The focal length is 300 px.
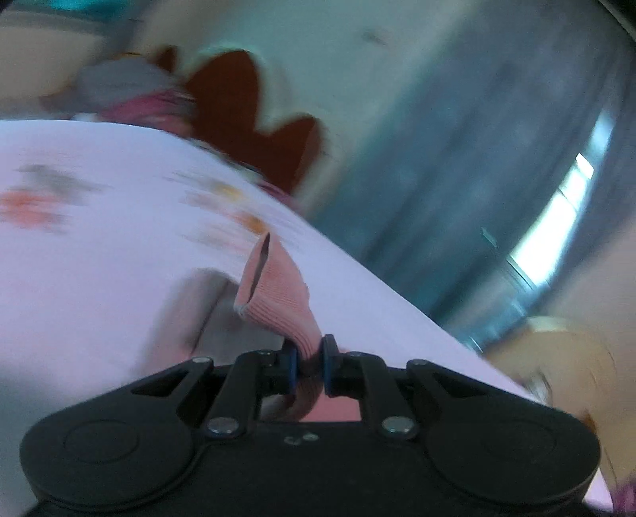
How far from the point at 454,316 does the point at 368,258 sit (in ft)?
1.72

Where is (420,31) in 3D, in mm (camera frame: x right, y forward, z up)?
(535, 1009, 1164)

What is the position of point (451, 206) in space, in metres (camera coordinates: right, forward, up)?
(0.633, 1.202, 0.286)

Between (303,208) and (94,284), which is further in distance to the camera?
(303,208)

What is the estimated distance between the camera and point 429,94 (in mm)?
1060

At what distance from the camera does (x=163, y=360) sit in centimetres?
17.5

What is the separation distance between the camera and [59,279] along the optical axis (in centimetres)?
15.4

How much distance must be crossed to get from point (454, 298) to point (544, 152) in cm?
86.0

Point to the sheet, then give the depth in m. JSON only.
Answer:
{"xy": [99, 238], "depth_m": 0.208}

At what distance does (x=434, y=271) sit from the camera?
4.307ft

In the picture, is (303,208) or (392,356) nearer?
(392,356)

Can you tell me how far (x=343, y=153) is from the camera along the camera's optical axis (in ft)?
4.30

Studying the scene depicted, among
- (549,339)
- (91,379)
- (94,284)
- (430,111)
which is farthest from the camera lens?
(549,339)

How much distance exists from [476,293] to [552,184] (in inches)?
26.42

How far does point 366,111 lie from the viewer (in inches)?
48.25

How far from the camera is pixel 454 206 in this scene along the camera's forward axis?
1.20 metres

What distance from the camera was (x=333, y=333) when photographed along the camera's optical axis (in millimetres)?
346

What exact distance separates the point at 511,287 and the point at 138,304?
1638 mm
